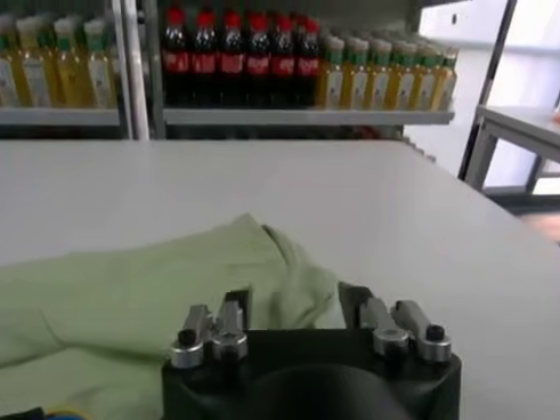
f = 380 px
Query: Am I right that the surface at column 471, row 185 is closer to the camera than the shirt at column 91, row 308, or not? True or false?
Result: False
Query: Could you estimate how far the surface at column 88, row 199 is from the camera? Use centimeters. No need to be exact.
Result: 41 centimeters
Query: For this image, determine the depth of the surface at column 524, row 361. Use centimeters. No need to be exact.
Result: 25 centimeters
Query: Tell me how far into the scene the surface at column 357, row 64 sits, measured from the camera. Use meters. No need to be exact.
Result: 1.07 meters
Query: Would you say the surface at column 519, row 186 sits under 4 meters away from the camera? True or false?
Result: True
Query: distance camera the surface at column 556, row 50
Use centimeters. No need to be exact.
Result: 183 centimeters
